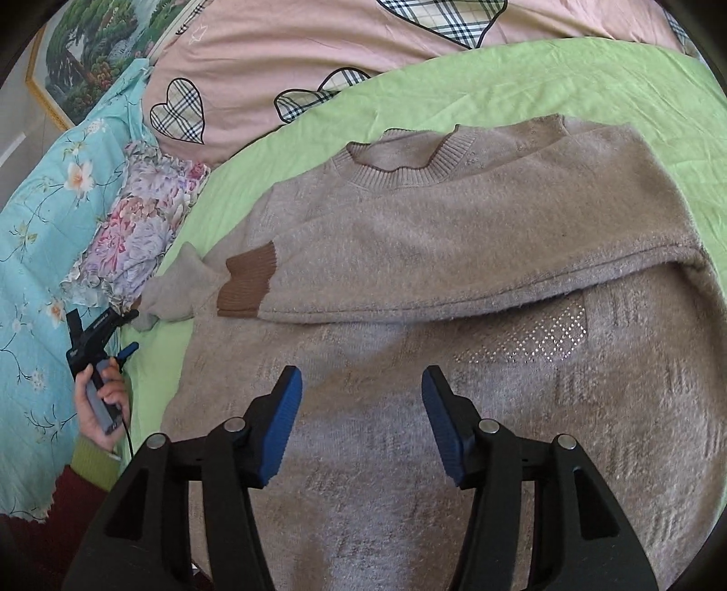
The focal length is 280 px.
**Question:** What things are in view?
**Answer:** A sweater, two black jaws with blue pads, a hand holding a black and blue gripper, floral and heart-patterned fabrics, and part of a framed picture are in view.

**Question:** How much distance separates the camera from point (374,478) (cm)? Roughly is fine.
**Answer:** 14 centimetres

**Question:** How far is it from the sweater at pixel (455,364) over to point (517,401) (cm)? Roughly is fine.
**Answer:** 4 centimetres

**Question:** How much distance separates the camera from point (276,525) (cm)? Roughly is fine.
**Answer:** 13 centimetres

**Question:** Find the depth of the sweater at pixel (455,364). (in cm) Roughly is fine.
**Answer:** 15 centimetres

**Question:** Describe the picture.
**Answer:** A greyish-brown sweater lies on a green sheet with one sleeve folded across it, while a hand at the left holds a gripper near the end of the other sleeve and two black jaws show in the foreground.

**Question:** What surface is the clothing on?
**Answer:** It is lying on a light green sheet, apparently on a bed.

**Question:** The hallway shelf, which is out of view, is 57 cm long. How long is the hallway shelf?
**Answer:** 57 cm

